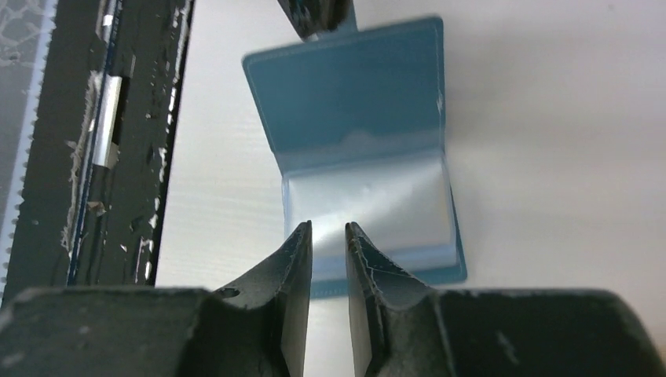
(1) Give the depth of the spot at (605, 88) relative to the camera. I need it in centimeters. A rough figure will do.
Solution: 20 cm.
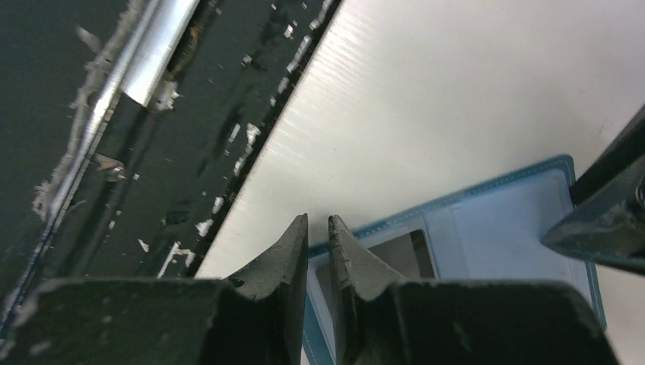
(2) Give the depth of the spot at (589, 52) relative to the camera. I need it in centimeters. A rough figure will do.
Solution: 16 cm.
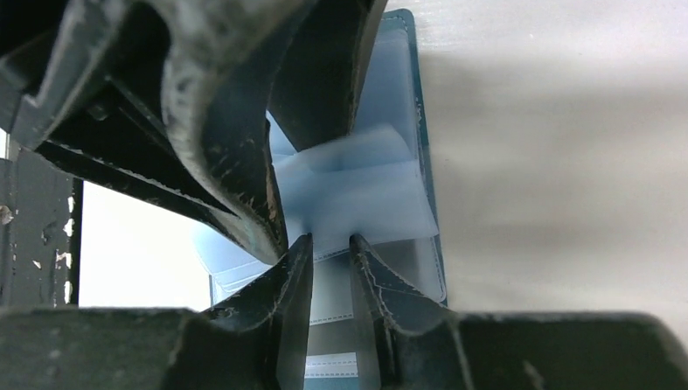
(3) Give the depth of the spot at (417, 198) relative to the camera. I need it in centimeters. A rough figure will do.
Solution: 15 cm.
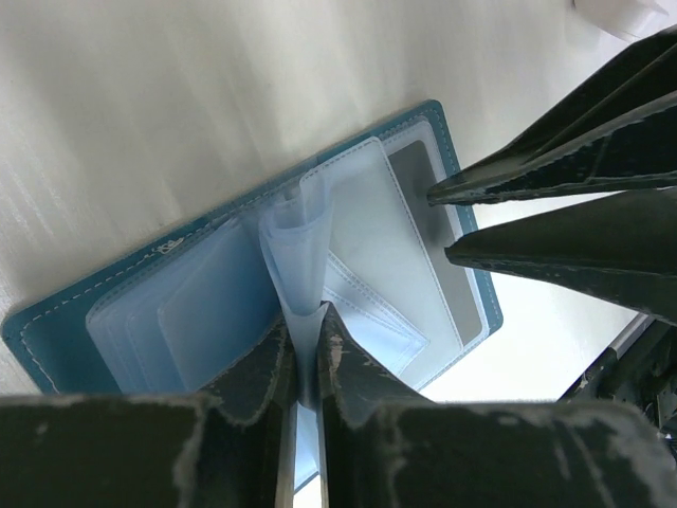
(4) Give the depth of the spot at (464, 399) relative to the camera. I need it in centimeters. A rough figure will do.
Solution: 21 cm.
